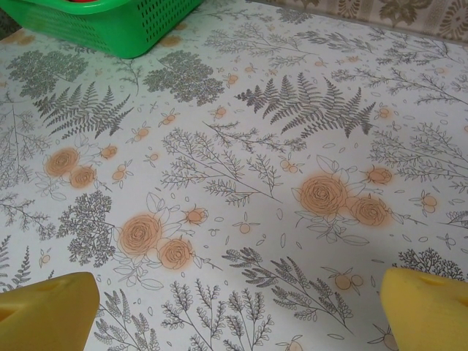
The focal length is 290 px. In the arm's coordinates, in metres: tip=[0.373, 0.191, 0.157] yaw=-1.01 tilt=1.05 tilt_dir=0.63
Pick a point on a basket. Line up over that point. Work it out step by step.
Basket: pixel (122, 28)
Going straight down, the gripper lands at: (263, 333)
Error right in the picture: about -0.158 m
Error up in the picture: about 0.347 m
Picture right, in the arm's axes = (cos(yaw), sin(yaw)) = (cos(-1.01), sin(-1.01)) = (0.532, -0.847)
Picture up, in the arm's axes = (-sin(yaw), cos(yaw)) = (0.847, 0.532)
Move = error right * picture right + error up * picture up = -0.158 * (0.532, -0.847) + 0.347 * (0.847, 0.532) = (0.210, 0.318) m
Goal = tip + move = (0.373, 0.191) + (0.210, 0.318) = (0.583, 0.509) m
Distance to move = sqrt(0.210^2 + 0.318^2) = 0.381 m
Lined up already (within 0.02 m)? 0.381 >= 0.02, so no
